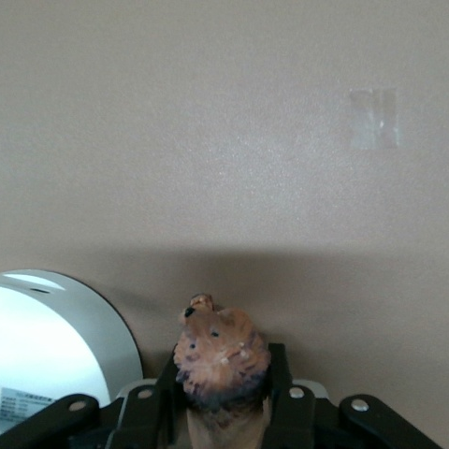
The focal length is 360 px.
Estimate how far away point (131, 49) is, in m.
0.178
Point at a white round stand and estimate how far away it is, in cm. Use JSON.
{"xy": [25, 355], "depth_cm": 15.2}
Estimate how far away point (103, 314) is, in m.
0.171
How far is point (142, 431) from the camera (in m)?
0.091
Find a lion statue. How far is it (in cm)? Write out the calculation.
Pixel: (222, 351)
Opposite edges: (177, 371), (267, 371)
Apparent span = 267 - 177 = 90 px
Actual span: about 3.1 cm
Depth = focal length * actual span / apparent span = 360 * 3.1 / 90 = 12.4 cm
